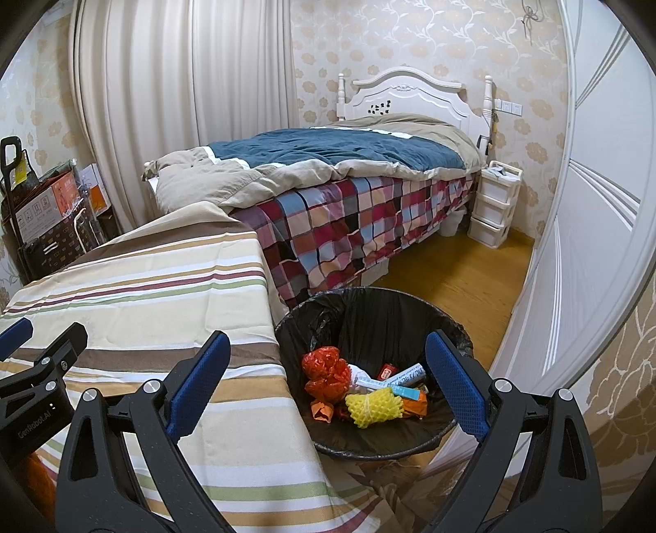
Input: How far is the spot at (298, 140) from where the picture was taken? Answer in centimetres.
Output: 134.2
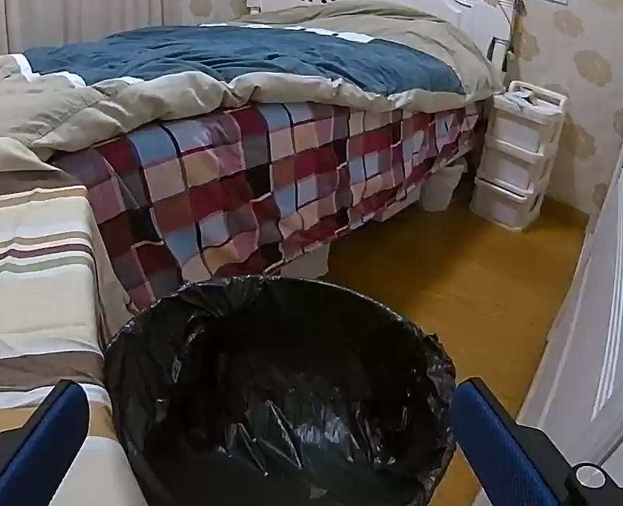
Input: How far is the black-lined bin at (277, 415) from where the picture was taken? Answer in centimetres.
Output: 40.7
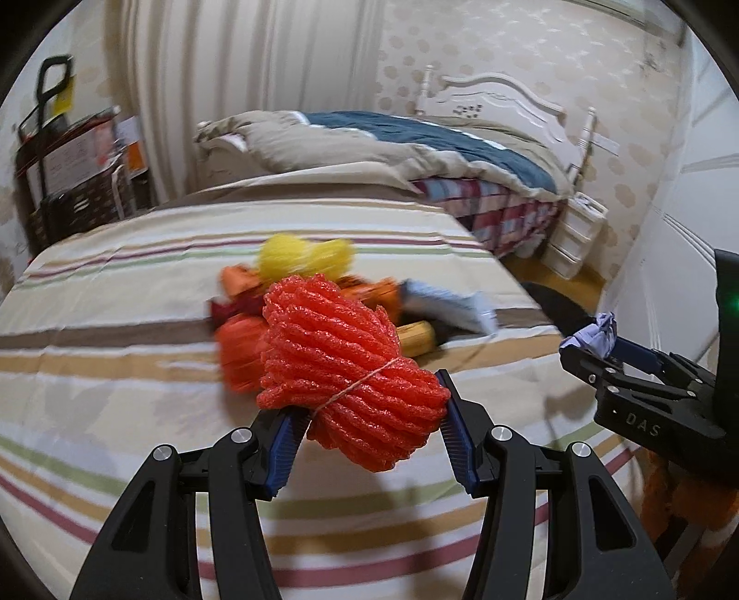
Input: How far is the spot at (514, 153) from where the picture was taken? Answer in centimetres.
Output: 133.9
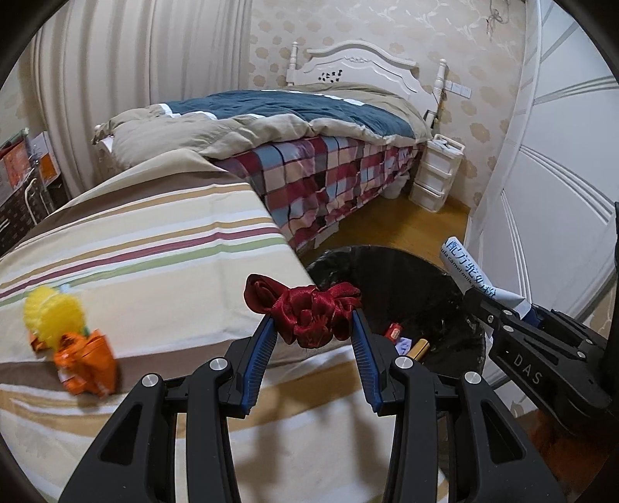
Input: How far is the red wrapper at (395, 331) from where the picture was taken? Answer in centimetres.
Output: 36.7
